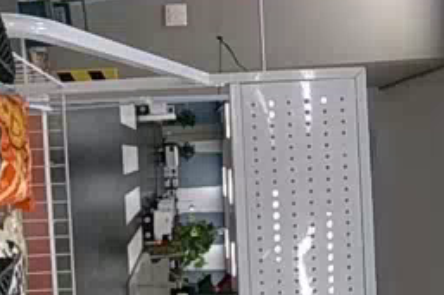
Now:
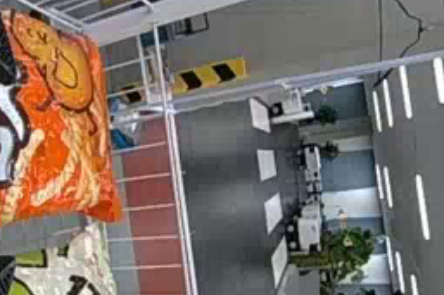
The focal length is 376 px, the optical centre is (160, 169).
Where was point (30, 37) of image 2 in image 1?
[0, 110]
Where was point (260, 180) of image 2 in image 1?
[122, 173]
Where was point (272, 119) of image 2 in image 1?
[138, 117]
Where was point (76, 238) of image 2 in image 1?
[7, 219]
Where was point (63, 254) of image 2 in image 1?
[1, 228]
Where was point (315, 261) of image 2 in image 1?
[166, 250]
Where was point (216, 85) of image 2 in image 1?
[89, 83]
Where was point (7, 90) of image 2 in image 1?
out of view
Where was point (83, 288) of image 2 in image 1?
[14, 247]
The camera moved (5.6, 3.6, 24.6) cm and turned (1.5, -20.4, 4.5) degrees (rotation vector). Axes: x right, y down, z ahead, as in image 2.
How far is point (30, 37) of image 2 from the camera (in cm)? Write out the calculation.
In image 1: (0, 110)
Lens distortion: small
Corrected for the turn = (0, 110) rotated by (-1.5, 20.4, -4.5) degrees = (139, 131)
Shift in x = 139 − 30 = 109 px
Pixels from centre = 139 − 160 = -21 px
Depth = (focal length × move right − pixels from centre × move ahead) / shift = (376 × 5.6 − (-21) × 24.6) / 109 = (2105.6 − (-516.6)) / 109 = 2622.2 / 109 = 24.1 cm
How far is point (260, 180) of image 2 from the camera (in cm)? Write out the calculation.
In image 1: (122, 173)
Lens distortion: small
Corrected for the turn = (122, 173) rotated by (-1.5, 20.4, -4.5) degrees = (259, 181)
Shift in x = 259 − 260 = -1 px, too small to triangulate
Estimated depth ≈ 673.4 cm
